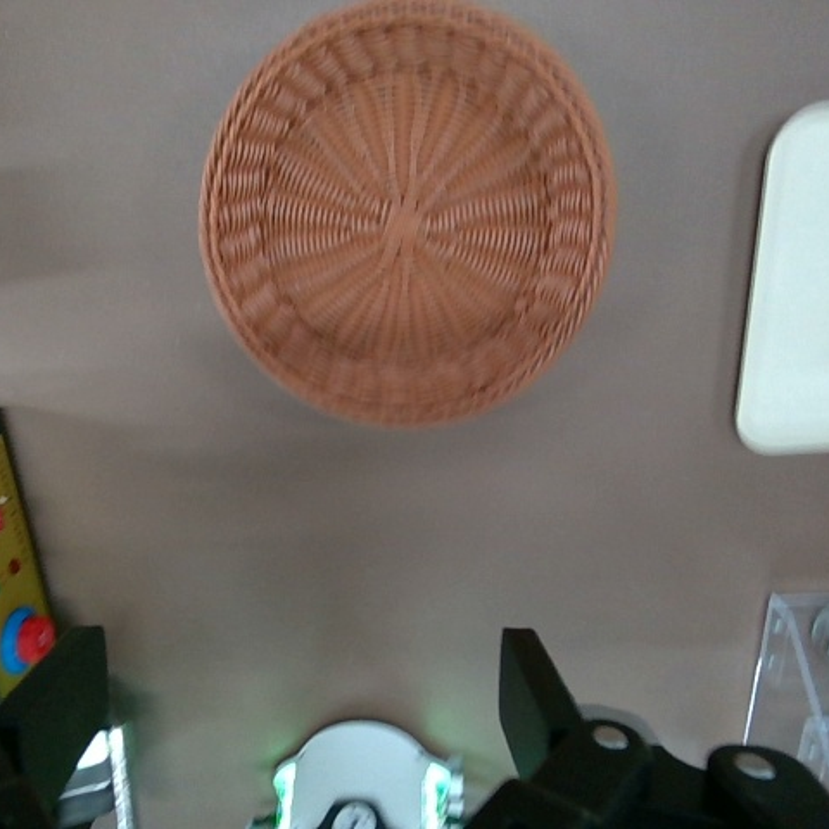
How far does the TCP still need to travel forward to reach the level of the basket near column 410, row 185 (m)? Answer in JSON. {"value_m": 0.373}
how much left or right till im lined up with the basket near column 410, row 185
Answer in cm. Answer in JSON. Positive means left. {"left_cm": -5.3}
